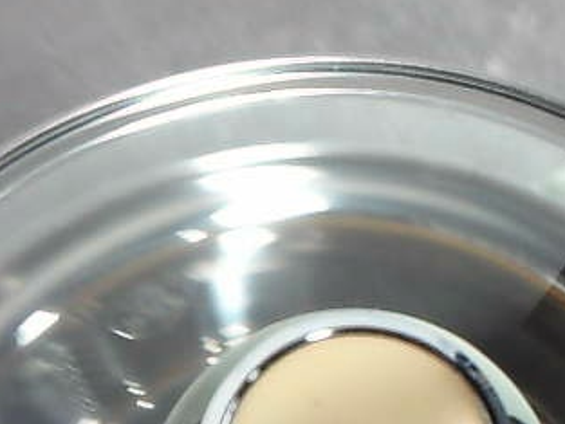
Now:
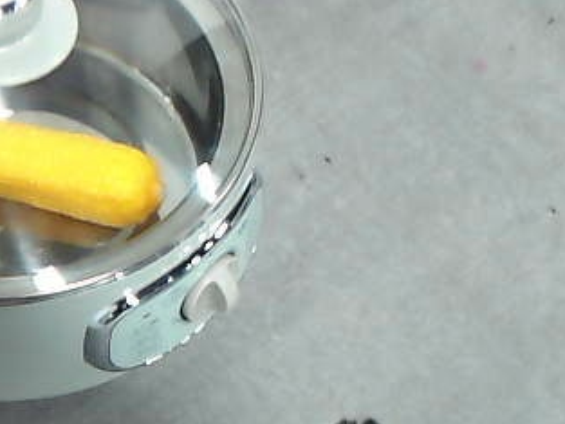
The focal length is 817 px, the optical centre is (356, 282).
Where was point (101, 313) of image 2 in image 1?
out of view
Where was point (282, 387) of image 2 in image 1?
out of view
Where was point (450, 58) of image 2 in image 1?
out of view
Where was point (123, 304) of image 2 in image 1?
out of view
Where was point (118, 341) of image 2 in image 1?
out of view
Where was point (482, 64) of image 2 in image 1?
out of view
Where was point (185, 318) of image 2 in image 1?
out of view
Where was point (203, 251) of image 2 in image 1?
out of view
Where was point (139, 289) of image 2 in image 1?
out of view
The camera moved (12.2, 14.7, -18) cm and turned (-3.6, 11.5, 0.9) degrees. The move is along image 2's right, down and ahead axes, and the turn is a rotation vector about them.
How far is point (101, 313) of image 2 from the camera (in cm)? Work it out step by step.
Same point in image 1: out of view, so can't triangulate
Estimated depth ~ 35.8 cm
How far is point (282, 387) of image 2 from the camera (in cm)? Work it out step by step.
Same point in image 1: out of view, so can't triangulate
Estimated depth ~ 48.0 cm
